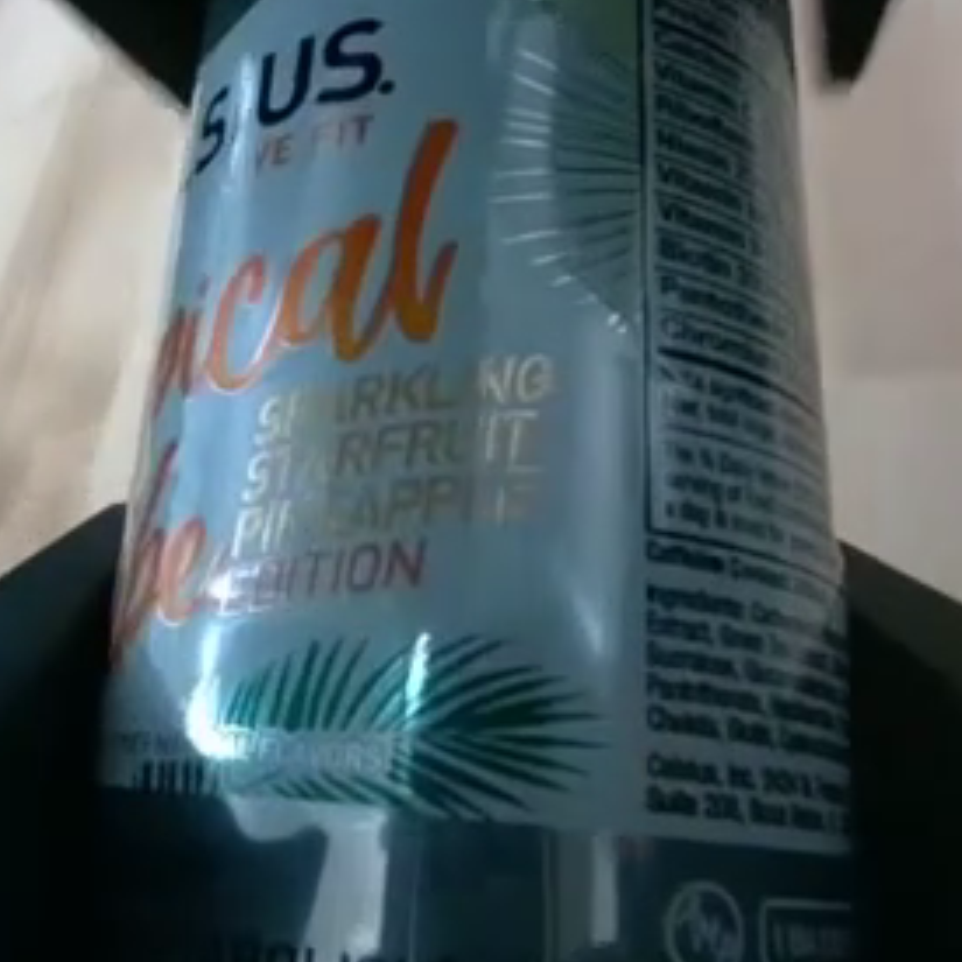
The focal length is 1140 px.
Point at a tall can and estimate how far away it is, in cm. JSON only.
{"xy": [477, 732], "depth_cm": 6.5}
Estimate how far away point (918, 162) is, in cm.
22.9
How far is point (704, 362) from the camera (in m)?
0.077
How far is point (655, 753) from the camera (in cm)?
6.5
